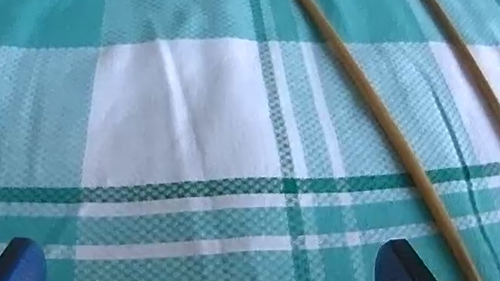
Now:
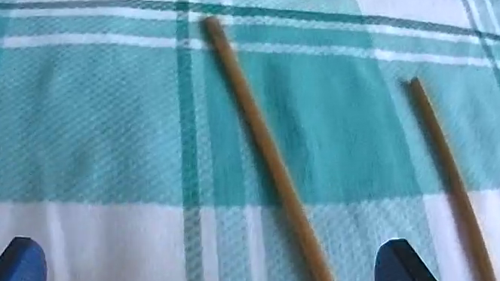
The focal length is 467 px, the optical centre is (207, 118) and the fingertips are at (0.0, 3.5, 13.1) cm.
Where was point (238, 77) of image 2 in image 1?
out of view
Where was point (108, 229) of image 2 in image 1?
[205, 53]
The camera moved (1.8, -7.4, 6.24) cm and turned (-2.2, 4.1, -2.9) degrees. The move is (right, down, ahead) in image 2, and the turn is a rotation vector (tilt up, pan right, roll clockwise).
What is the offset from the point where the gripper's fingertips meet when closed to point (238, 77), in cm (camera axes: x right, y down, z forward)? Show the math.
Same point in image 1: out of view, so can't triangulate
Estimated depth ~ 18.7 cm
Right of the camera = (x - centre x) * depth / focal length = (238 - 207) * 18.7 / 467 = 1.2 cm
Down from the camera = (y - centre y) * depth / focal length = (77 - 118) * 18.7 / 467 = -1.6 cm
From the fingertips = (right, down, depth) - fingertips = (1.2, -1.6, 18.7) - (0.0, 3.5, 13.1) = (1.2, -5.1, 5.6) cm
Between the fingers? no
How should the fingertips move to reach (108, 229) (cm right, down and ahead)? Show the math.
Same point in image 1: (205, 53)
Lens distortion: small
With the camera's turn undone = (205, 53) rotated by (2.2, -4.1, 2.9) degrees = (175, 34)
Shift in y = 34 - 229 = -195 px
Pixels from centre = 34 - 118 = -84 px
Depth = (focal length * move down - pixels from centre * move ahead) / shift = (467 * (-7.4) - (-84) * 6.24) / (-195) = (-3455.8 - (-524.16)) / (-195) = -2931.64 / (-195) = 15.0 cm
Right of the camera = (x - centre x) * depth / focal length = (108 - 207) * 15.0 / 467 = -3.2 cm
Down from the camera = (y - centre y) * depth / focal length = (229 - 118) * 15.0 / 467 = 3.6 cm
From the fingertips = (right, down, depth) - fingertips = (-3.2, 3.6, 15.0) - (0.0, 3.5, 13.1) = (-3.2, 0.1, 1.9) cm
Between the fingers? no
